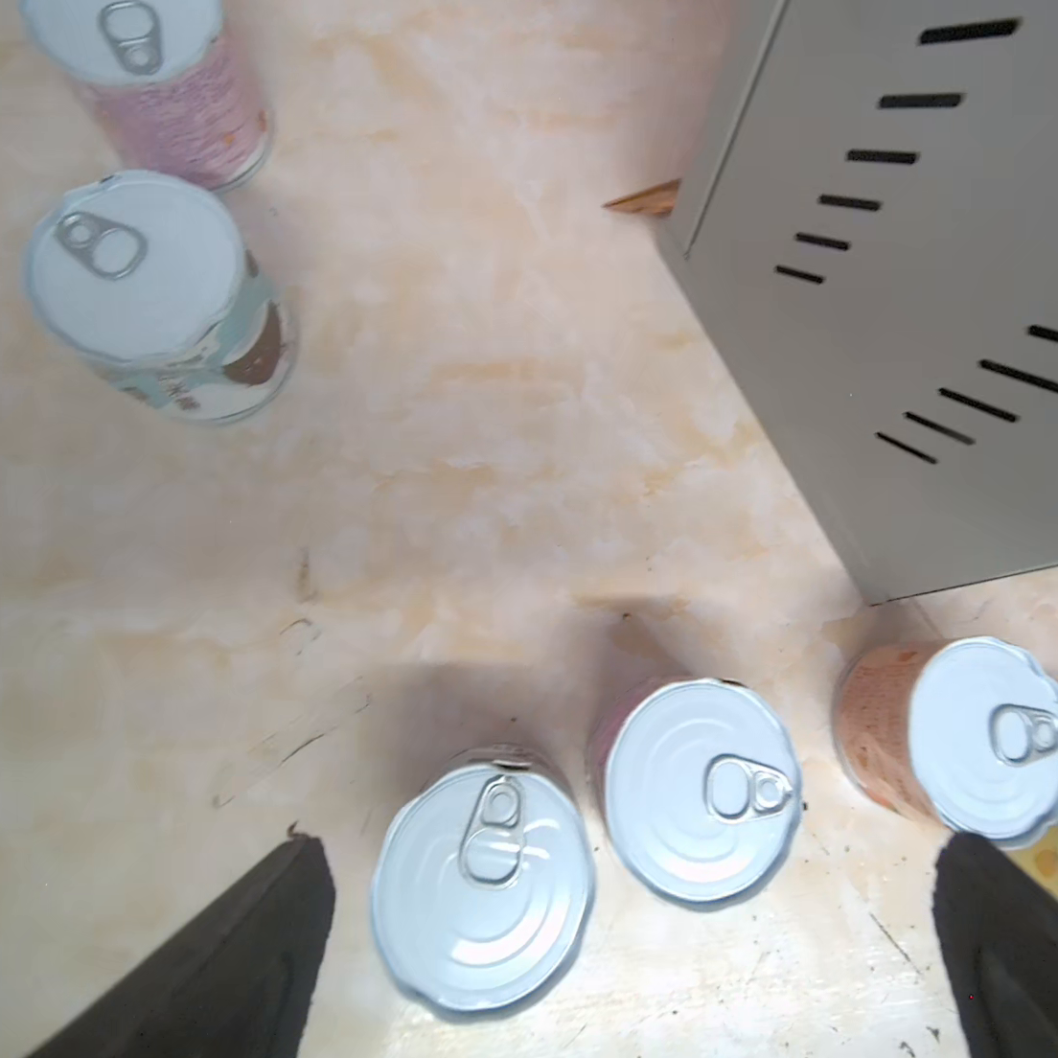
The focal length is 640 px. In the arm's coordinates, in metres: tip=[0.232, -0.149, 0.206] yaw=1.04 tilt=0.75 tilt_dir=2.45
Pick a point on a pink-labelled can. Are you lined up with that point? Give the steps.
Pink-labelled can: at (126, 25)
Spot straight below the gripper: (561, 779)
Offset right in the picture: about -0.185 m
Offset up in the picture: about 0.273 m
Picture right, in the arm's axes = (cos(yaw), sin(yaw)) = (cos(1.04), sin(1.04)) = (0.506, 0.862)
Picture up, in the arm's axes = (-sin(yaw), cos(yaw)) = (-0.862, 0.506)
Move = offset right * picture right + offset up * picture up = -0.185 * (0.506, 0.862) + 0.273 * (-0.862, 0.506) = (-0.329, -0.021) m
Goal = tip + move = (0.232, -0.149) + (-0.329, -0.021) = (-0.097, -0.170) m
Distance to move = sqrt((-0.329)^2 + (-0.021)^2) = 0.330 m
Lined up (within 0.02 m)? 0.330 >= 0.02, so no
